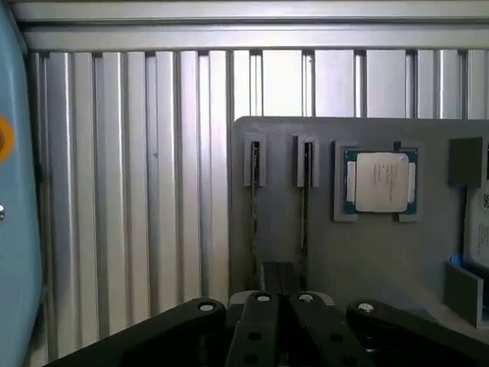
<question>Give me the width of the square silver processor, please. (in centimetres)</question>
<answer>4.8</answer>
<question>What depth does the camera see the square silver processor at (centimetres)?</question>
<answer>24.4</answer>
